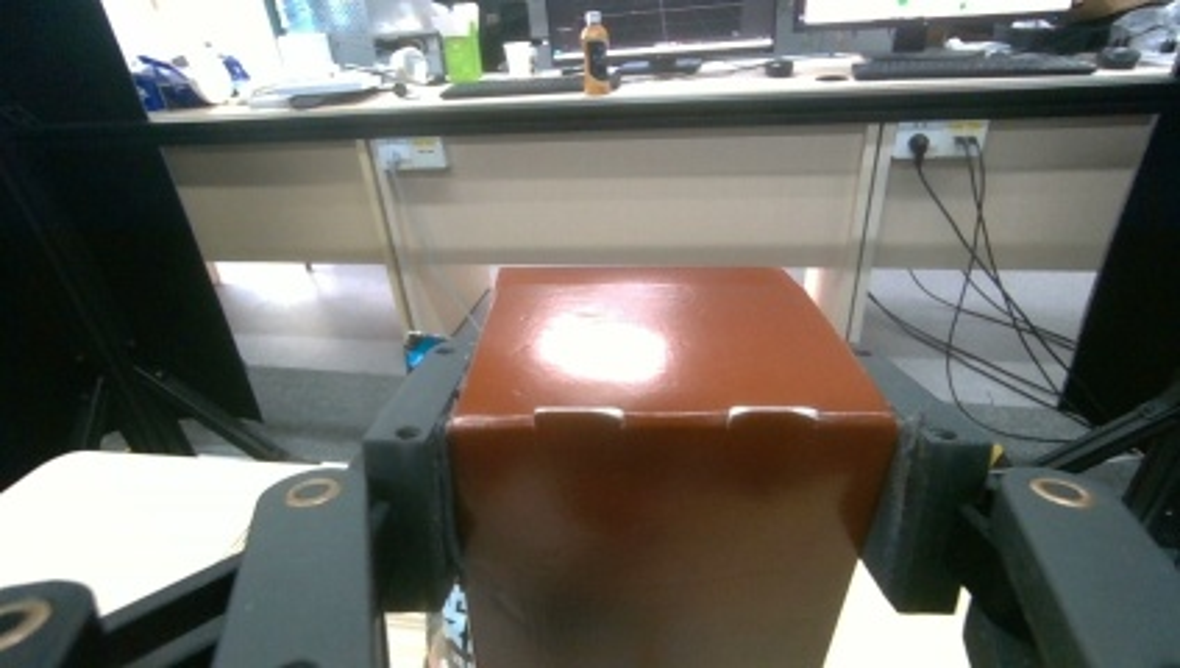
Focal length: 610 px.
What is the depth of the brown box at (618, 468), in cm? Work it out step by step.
Real size ≈ 5.3 cm
Edges: (452, 468), (886, 468)
Apparent size = 886 - 452 = 434 px
Depth = focal length * real size / apparent size = 610 * 5.3 / 434 = 7.4 cm
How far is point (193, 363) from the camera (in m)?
1.28
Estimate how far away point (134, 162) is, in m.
1.07
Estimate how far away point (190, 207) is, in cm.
161.9
